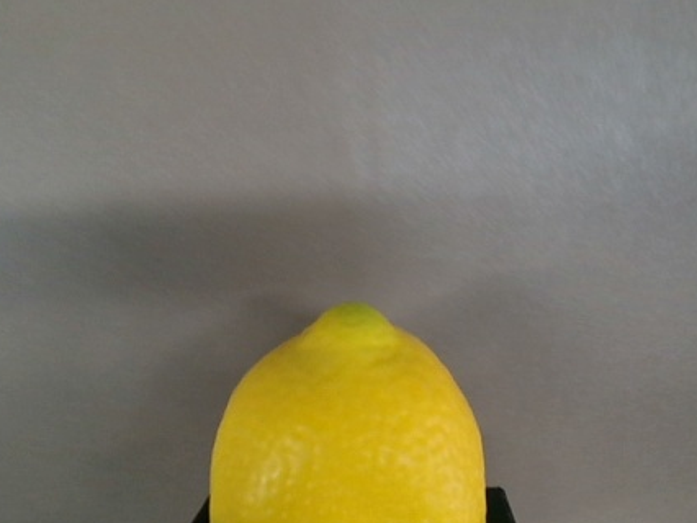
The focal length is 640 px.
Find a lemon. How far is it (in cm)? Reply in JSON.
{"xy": [349, 479], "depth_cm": 11.2}
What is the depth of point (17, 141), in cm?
17.8
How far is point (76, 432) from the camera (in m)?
0.193
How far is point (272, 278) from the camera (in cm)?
18.8
